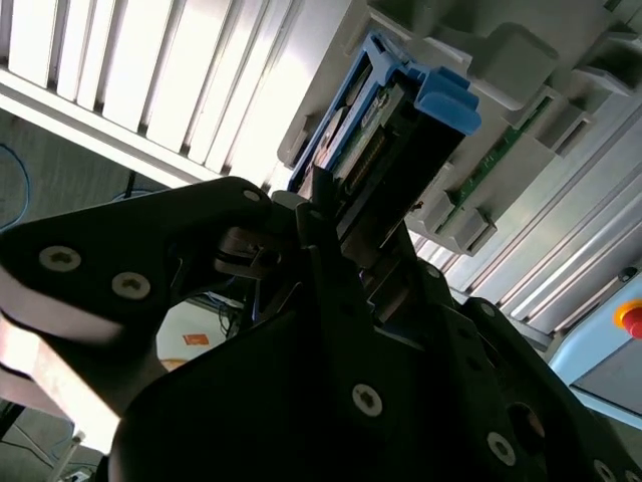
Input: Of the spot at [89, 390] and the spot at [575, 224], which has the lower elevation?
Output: The spot at [575, 224] is lower.
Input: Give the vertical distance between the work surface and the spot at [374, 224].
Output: Its height is 22 cm.
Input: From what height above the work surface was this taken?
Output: The camera is at 34 cm.
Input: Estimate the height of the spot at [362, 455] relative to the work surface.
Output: Its height is 30 cm.
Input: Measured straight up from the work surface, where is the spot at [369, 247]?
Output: Its height is 22 cm.
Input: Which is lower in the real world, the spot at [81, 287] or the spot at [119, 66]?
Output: It's the spot at [119, 66].
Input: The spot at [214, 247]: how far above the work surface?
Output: It's 25 cm up.
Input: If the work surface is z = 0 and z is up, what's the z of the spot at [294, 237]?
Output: It's 24 cm up.
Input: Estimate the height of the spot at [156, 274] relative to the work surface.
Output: It's 28 cm up.
